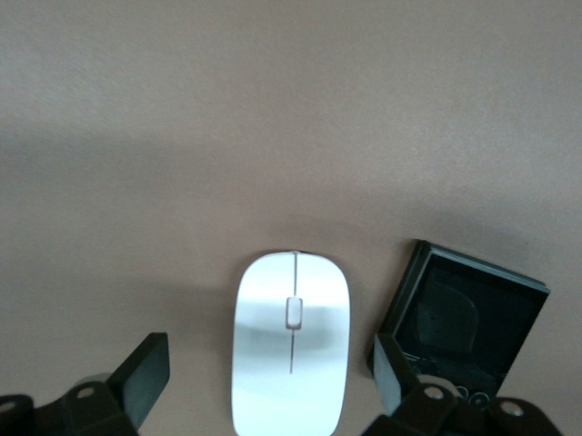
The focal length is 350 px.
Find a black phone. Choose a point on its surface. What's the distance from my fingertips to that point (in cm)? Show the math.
Where the fingertips would meet: at (271, 355), depth ≈ 16.4 cm
Black phone: at (464, 318), depth ≈ 18.2 cm
Ahead = object depth - fingertip depth = 18.2 - 16.4 = 1.8 cm
Right of the fingertips ≈ 9.9 cm
Down from the fingertips ≈ -1.2 cm
Straight-line distance = √(ahead² + right² + down²) = √(1.8² + 9.9² + (-1.2)²) = 10.1 cm
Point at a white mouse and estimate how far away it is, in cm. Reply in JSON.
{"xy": [291, 341], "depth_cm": 16.4}
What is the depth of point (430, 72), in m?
0.17
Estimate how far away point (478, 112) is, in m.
0.17
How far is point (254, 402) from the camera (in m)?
0.17
